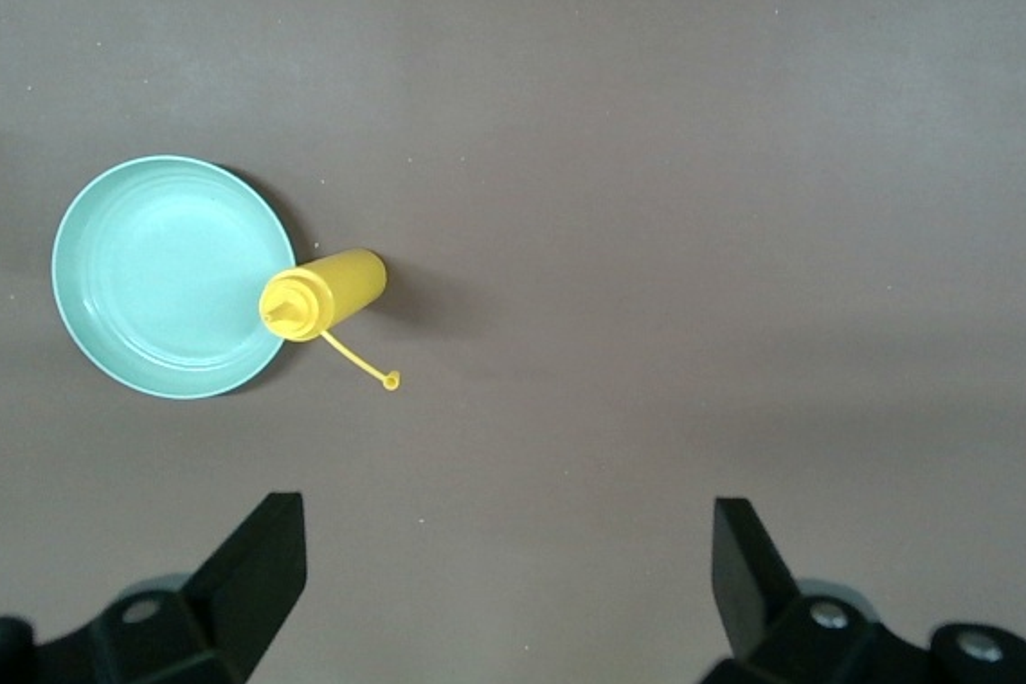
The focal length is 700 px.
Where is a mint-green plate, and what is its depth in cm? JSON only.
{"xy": [170, 247], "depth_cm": 57.4}
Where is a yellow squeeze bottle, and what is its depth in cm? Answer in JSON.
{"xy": [314, 296], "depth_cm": 43.4}
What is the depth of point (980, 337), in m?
0.58
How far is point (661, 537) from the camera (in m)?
0.61
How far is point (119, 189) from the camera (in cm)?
56.0
